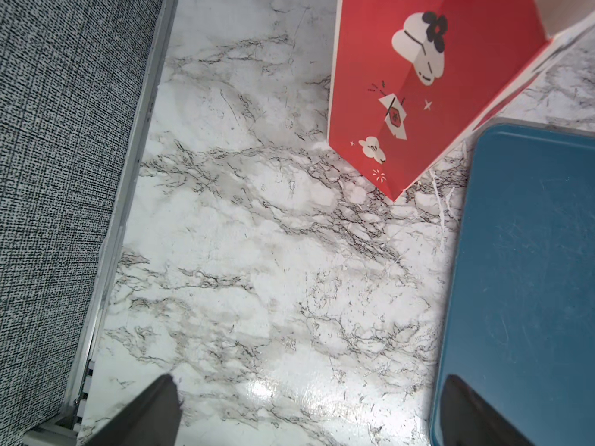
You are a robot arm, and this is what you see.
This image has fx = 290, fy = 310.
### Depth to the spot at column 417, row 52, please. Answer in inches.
From the lens, the spot at column 417, row 52 is about 5.7 inches away.

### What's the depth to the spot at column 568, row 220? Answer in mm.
The spot at column 568, row 220 is at a depth of 327 millimeters.

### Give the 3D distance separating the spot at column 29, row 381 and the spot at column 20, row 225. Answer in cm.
From the spot at column 29, row 381 to the spot at column 20, row 225 it is 18.3 centimeters.

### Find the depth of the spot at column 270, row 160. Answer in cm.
From the viewpoint of this photo, the spot at column 270, row 160 is 36.4 centimeters away.

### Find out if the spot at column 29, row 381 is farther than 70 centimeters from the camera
No

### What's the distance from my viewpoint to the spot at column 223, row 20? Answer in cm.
The spot at column 223, row 20 lies at roughly 38.3 centimeters from the camera.

